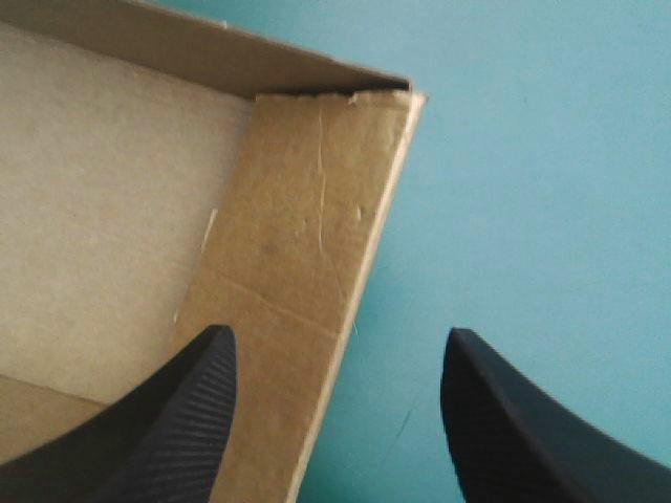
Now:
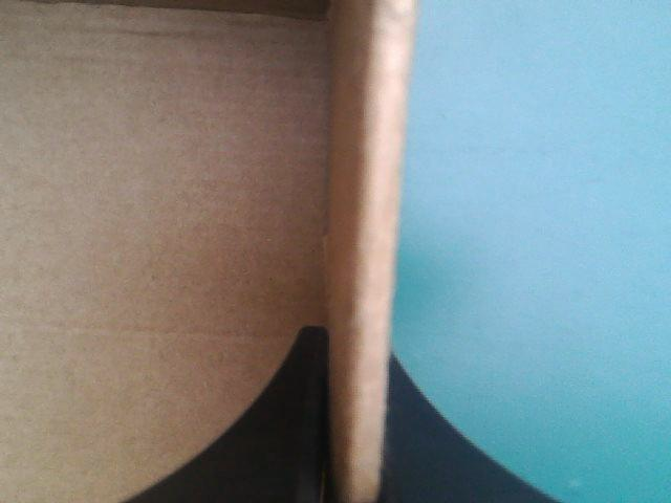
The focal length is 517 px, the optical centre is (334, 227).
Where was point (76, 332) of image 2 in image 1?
[182, 280]
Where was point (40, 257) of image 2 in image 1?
[169, 233]
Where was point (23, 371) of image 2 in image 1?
[147, 302]
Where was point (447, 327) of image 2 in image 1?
[402, 298]
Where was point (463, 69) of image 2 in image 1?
[418, 148]
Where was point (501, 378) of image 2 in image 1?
[435, 334]
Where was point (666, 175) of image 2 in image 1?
[533, 216]
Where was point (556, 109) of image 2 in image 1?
[469, 174]
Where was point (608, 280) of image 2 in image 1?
[500, 276]
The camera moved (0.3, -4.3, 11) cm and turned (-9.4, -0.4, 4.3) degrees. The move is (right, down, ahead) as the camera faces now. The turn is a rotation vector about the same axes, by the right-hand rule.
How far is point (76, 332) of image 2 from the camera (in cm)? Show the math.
Same point in image 1: (182, 280)
Lens distortion: small
Corrected for the turn = (182, 280) rotated by (9.4, 0.4, -4.3) degrees = (188, 206)
Parallax in y = 206 - 332 = -126 px
Pixels from centre = 206 - 227 = -21 px
Depth = (focal length × move down - pixels from centre × move ahead) / parallax = (517 × (-4.3) - (-21) × 11) / (-126) = (-2223.1 - (-231)) / (-126) = -1992.1 / (-126) = 15.8 cm
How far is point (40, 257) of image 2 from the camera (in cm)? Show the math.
Same point in image 1: (169, 233)
Lens distortion: small
Corrected for the turn = (169, 233) rotated by (9.4, 0.4, -4.3) degrees = (169, 160)
Parallax in x = 169 - 40 = 129 px
Pixels from centre = 169 - 334 = -165 px
Depth = (focal length × move right - pixels from centre × move ahead) / parallax = (517 × 0.3 - (-165) × 11) / 129 = (155.1 - (-1815)) / 129 = 1970.1 / 129 = 15.3 cm
